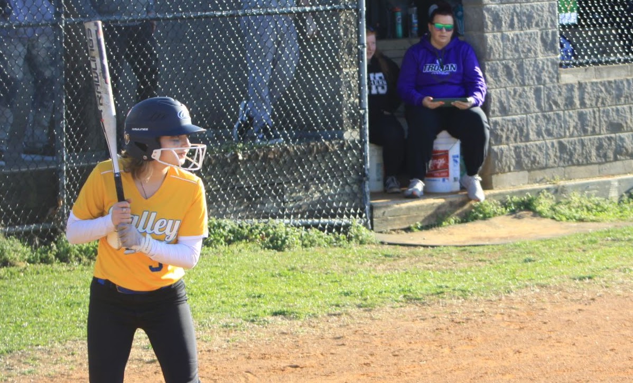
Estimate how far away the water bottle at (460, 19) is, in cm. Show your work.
Endpoints: (458, 3), (460, 36)
Actual size ≈ 39.6 cm
Size in the image = sqrt((460 - 458)^2 + (36 - 3)^2) = 33 px
Focal length ≈ 1640 px
Depth = focal length * actual size / size in the image = 1640 * 39.6 / 33 = 1968.0 cm
